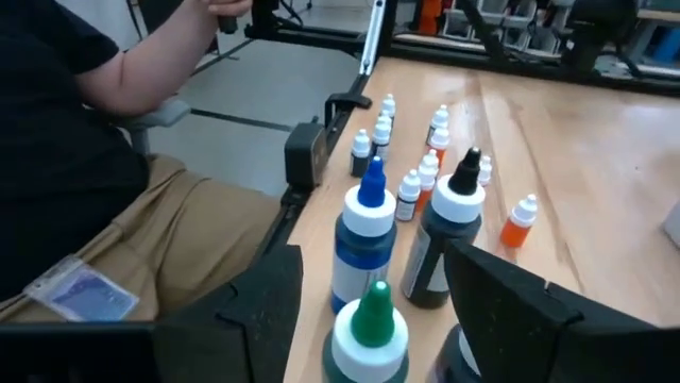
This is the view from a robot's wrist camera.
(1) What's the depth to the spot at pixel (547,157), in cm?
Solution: 41.0 centimetres.
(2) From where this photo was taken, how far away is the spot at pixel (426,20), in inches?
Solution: 92.3 inches.
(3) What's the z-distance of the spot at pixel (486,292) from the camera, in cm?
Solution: 8.2 centimetres.
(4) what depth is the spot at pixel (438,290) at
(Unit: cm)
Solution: 22.6 centimetres.
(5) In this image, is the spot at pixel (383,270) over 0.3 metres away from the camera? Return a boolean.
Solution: False
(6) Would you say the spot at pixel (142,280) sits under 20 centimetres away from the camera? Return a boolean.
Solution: False
